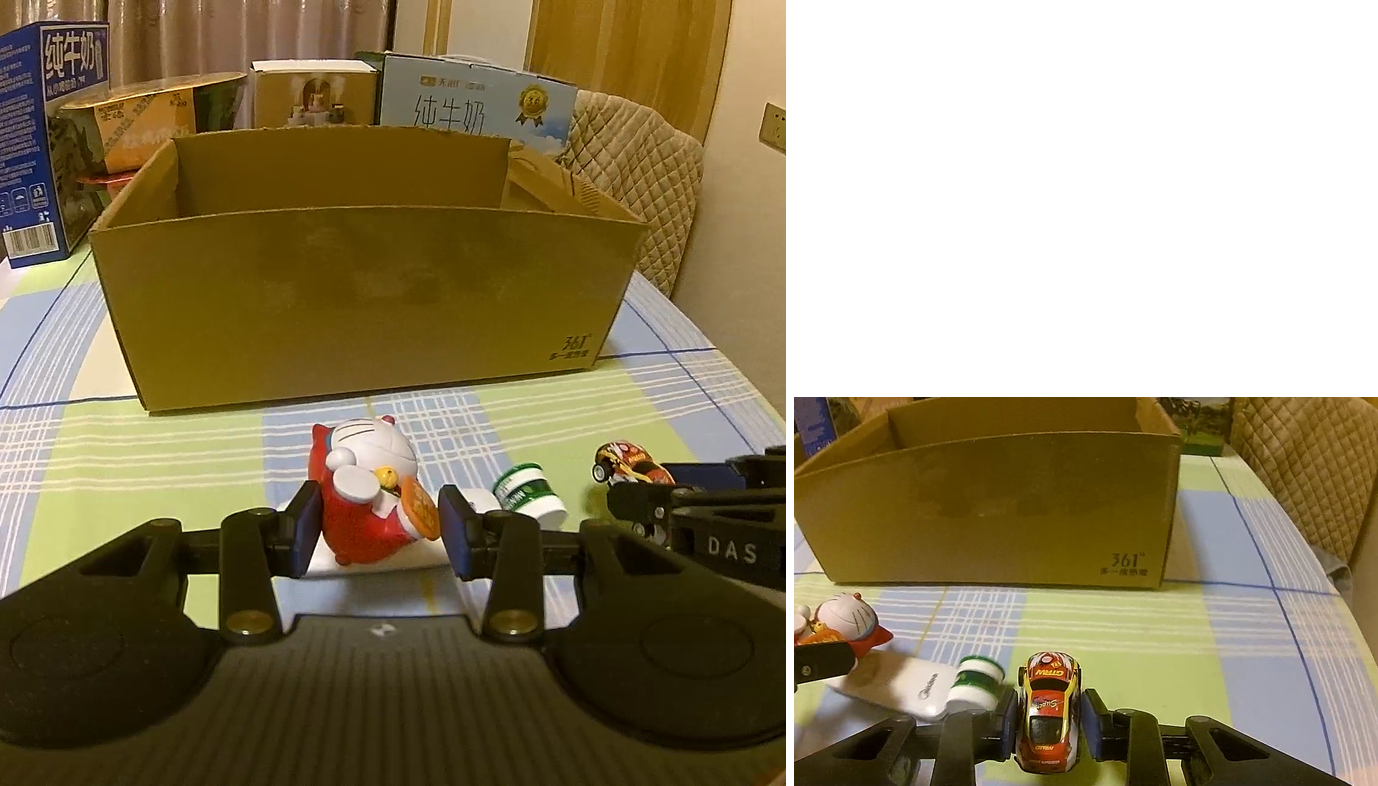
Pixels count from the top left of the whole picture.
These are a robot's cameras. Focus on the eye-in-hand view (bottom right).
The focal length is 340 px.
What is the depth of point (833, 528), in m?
0.250
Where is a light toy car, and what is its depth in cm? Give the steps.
Position in the image: (1049, 712)
Edge pixels: (1023, 711), (1078, 713)
Size in pixels = √((1078 - 1023)² + (713 - 711)²) = 55 px
Physical size ≈ 2.1 cm
Depth = focal length · physical size / size in pixels = 340 · 2.1 / 55 = 13.0 cm
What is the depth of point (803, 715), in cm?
20.2
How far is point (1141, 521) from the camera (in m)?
0.218
